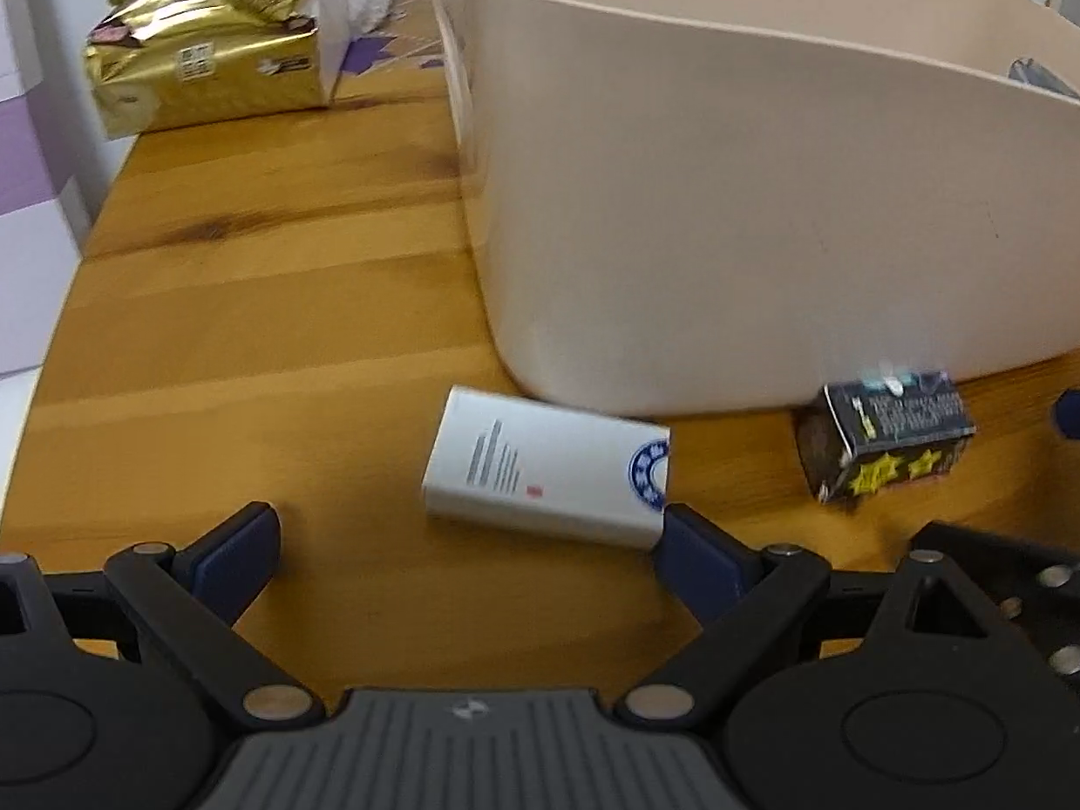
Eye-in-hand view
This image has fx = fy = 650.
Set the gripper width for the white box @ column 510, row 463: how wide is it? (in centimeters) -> 3.2 centimeters
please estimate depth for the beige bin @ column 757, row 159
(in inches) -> 4.1 inches
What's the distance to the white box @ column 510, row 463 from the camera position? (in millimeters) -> 157 millimeters
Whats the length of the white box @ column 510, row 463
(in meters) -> 0.058 meters
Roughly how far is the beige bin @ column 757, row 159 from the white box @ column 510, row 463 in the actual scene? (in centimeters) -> 9.0 centimeters
